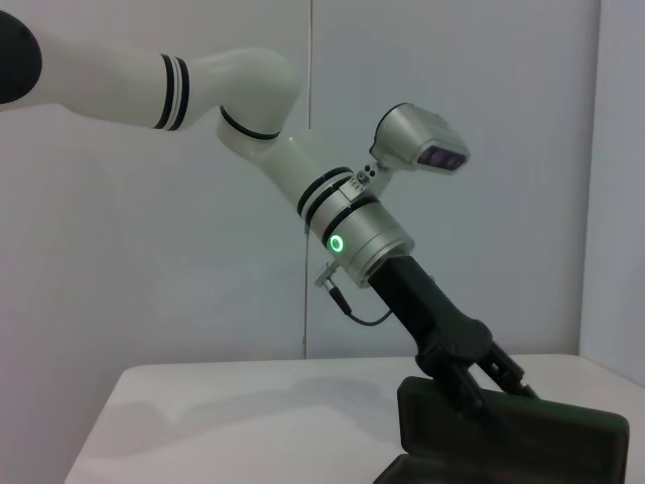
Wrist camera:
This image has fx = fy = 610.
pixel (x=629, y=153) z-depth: 71.9 cm
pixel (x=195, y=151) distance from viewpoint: 70.1 cm
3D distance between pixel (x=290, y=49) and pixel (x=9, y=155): 33.0 cm
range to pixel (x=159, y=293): 72.9 cm
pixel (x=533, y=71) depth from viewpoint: 75.5 cm
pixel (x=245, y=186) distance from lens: 72.0 cm
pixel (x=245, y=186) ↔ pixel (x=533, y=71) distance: 38.0 cm
